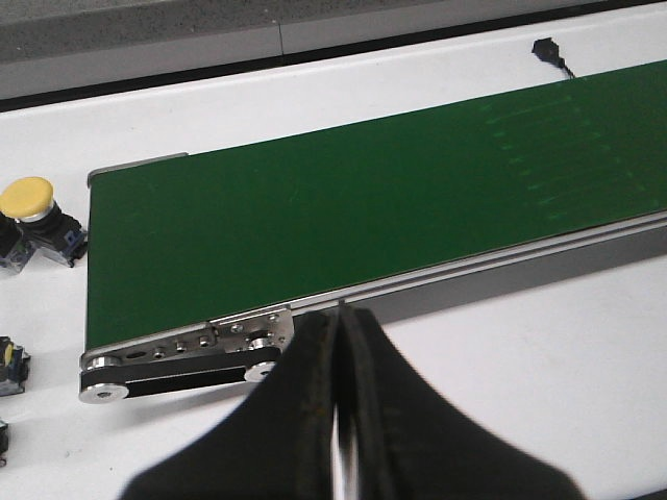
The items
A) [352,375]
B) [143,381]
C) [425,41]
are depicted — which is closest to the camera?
[352,375]

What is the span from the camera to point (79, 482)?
1.100 ft

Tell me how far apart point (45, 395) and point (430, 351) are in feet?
0.919

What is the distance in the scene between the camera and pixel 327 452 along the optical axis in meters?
0.075

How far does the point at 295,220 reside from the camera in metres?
0.369

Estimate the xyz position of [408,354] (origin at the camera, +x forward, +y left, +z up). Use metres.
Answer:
(0.379, -0.055, -0.095)

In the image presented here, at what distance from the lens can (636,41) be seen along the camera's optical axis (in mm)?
588

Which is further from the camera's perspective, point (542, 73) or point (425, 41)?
point (425, 41)

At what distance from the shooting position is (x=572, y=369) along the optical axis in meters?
0.367

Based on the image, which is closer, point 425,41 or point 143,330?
point 143,330

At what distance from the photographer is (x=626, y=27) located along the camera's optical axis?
60.3cm

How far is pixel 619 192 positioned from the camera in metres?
0.373

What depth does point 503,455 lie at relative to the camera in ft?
0.211

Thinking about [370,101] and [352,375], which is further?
[370,101]

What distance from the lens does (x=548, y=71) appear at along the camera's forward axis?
0.561m

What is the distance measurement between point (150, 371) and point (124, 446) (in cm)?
7.6

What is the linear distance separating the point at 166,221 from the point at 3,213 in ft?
0.460

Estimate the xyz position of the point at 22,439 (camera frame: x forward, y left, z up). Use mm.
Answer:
(352, 213, -145)

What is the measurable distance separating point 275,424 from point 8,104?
0.607 metres

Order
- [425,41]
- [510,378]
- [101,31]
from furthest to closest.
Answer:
[425,41] → [101,31] → [510,378]

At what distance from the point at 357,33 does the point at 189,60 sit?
18.8 cm

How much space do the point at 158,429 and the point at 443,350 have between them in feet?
0.683

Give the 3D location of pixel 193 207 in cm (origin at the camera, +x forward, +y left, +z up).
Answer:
(37.9, 10.4, 1.4)
